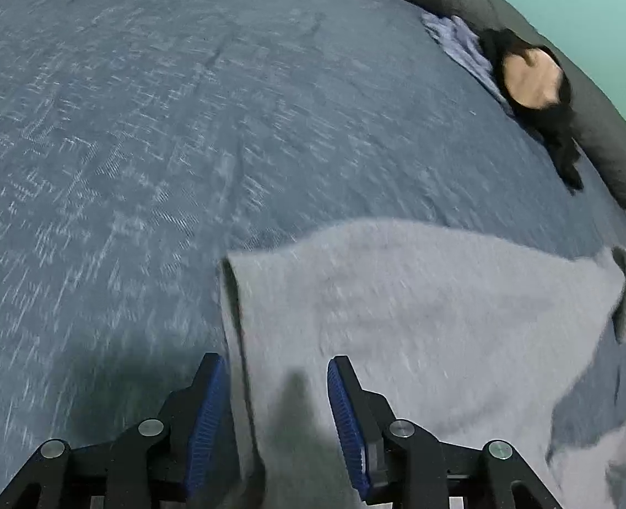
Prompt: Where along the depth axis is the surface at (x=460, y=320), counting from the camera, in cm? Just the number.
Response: 21.2

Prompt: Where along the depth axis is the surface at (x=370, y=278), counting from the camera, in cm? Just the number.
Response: 18.7

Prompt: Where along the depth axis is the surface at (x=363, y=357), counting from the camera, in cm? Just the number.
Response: 17.1

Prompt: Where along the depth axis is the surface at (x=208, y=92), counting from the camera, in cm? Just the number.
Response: 22.3

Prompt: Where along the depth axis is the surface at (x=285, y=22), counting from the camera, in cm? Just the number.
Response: 32.3

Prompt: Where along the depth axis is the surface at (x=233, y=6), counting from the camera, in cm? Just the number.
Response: 30.0

